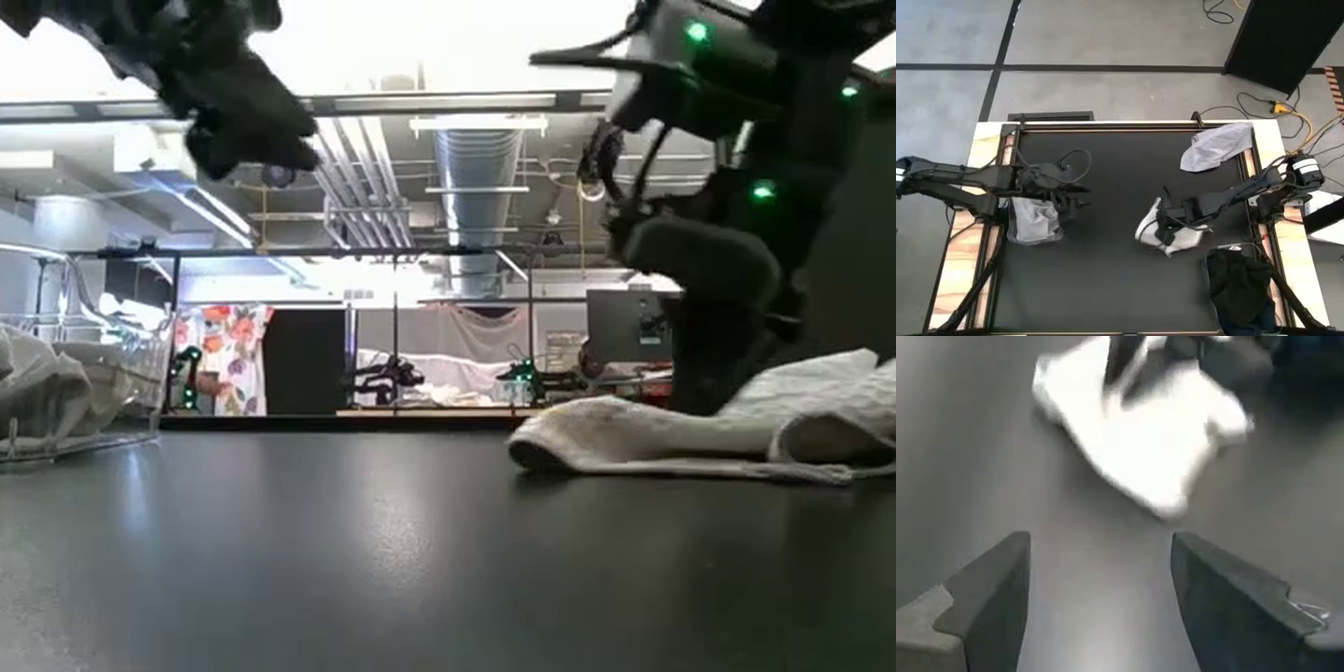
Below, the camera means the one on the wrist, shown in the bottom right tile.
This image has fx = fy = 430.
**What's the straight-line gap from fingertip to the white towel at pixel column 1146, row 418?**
Around 27.4 centimeters

